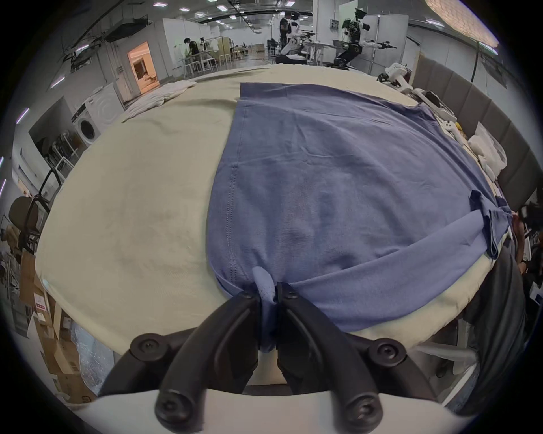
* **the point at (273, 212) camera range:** 6.4 inches
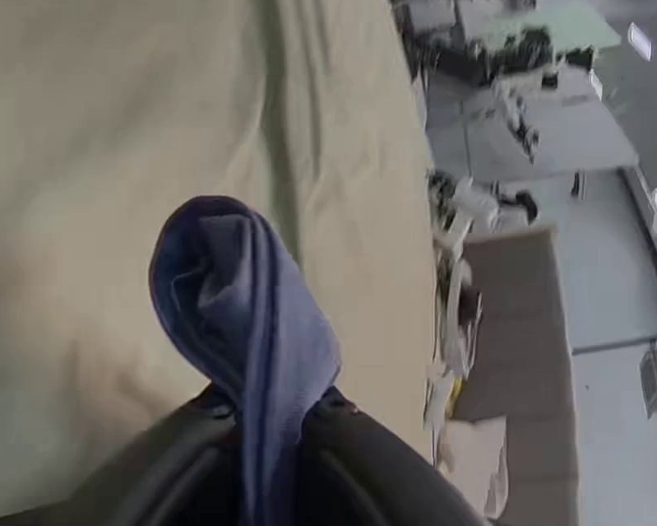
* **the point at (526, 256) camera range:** 56.7 inches
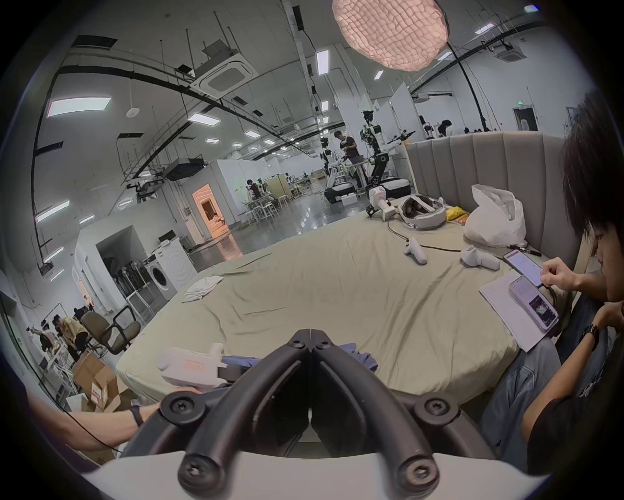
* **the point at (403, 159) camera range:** 128.2 inches
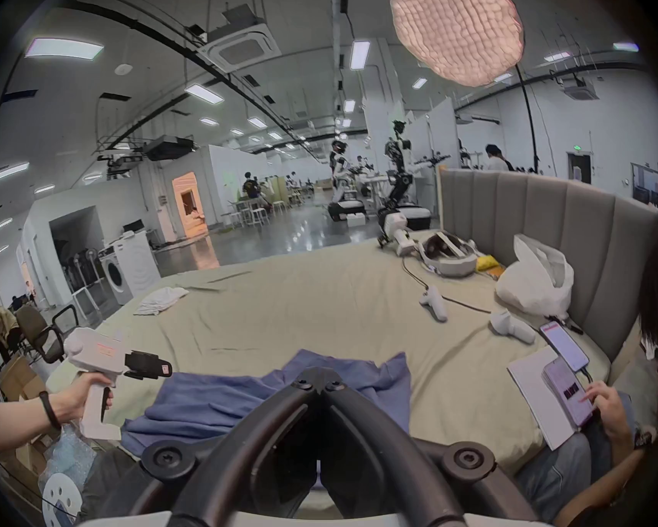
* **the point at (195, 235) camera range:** 265.9 inches
